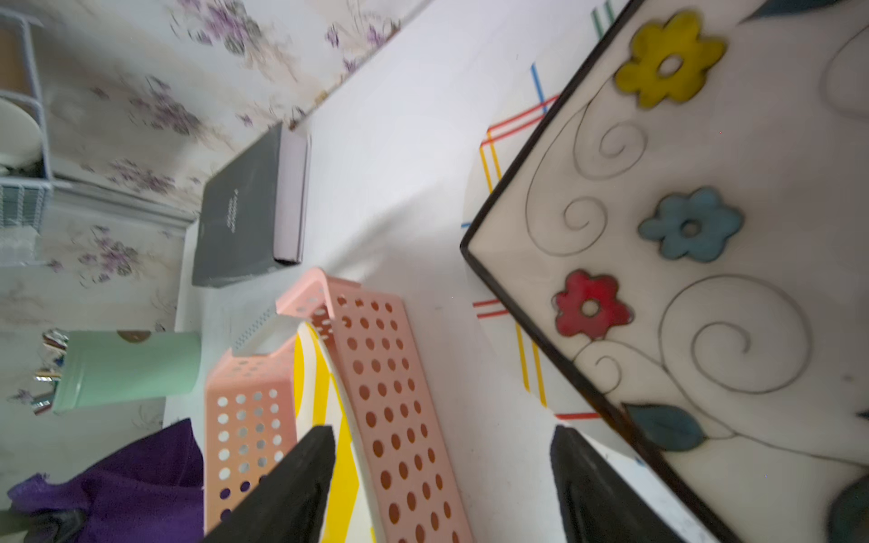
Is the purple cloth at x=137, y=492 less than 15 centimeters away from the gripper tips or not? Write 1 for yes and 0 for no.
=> 0
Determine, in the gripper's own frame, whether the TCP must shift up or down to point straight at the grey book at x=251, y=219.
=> Down.
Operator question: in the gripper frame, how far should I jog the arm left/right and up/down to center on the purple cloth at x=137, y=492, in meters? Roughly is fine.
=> Left: 0.26 meters, then down: 0.19 meters.
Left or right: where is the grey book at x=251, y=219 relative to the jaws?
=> Left.
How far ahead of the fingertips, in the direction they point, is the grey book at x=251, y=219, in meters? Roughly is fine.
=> ~0.32 meters.
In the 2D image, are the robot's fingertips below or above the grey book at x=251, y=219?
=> Below.
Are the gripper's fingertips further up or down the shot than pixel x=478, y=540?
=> Up.
